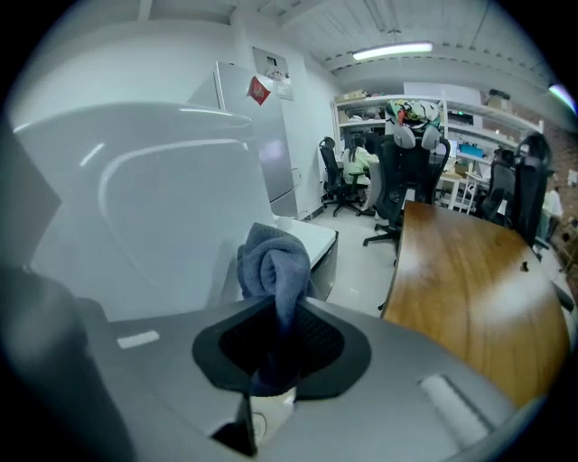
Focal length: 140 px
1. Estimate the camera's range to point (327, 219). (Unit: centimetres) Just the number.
193.7
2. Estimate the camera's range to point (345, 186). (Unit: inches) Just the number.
69.1
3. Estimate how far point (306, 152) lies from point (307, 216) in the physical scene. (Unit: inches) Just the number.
33.3
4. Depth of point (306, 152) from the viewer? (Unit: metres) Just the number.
1.585
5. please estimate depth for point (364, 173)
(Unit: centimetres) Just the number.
162.0
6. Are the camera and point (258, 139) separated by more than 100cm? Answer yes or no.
no
